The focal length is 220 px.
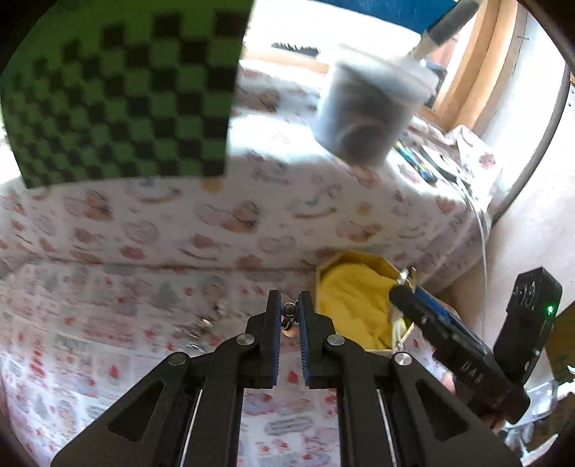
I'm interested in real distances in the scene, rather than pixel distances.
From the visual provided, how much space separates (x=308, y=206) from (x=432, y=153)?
211 millimetres

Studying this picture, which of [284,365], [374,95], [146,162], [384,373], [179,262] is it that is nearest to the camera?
[384,373]

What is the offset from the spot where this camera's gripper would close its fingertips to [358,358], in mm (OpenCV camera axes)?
(26, 7, -64)

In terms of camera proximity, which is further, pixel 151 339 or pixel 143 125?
pixel 151 339

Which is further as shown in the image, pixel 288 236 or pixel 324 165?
pixel 288 236

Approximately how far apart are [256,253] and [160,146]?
14.9 centimetres

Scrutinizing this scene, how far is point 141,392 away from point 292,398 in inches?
6.48

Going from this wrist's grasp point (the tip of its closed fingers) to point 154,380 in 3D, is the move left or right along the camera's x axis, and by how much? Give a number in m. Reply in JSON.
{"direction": "left", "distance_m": 0.044}

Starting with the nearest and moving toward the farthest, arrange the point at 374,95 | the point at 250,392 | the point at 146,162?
the point at 146,162 → the point at 374,95 → the point at 250,392

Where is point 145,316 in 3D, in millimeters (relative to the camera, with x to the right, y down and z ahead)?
(-140, 77, 180)

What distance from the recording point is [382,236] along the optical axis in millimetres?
237

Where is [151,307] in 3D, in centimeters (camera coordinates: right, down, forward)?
(-13.7, 6.8, 18.8)

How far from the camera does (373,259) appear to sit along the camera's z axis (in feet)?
0.841

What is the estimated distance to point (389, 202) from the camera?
0.608ft

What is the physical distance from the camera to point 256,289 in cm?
23.4

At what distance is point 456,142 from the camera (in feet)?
0.868

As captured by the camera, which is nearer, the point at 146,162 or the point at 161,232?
the point at 146,162

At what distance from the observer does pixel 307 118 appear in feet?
0.680

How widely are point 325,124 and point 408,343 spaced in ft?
0.883

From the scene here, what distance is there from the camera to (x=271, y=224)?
0.634 feet

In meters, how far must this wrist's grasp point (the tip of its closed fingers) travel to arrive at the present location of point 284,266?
0.122

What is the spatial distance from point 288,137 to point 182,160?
0.093m

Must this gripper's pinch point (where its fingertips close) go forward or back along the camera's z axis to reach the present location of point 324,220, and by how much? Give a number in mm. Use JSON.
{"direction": "forward", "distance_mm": 72}

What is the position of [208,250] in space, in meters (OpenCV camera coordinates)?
(-0.077, 0.010, 0.210)

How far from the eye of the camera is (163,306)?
0.193 metres

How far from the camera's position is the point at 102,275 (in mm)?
185

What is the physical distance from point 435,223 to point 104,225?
0.357m
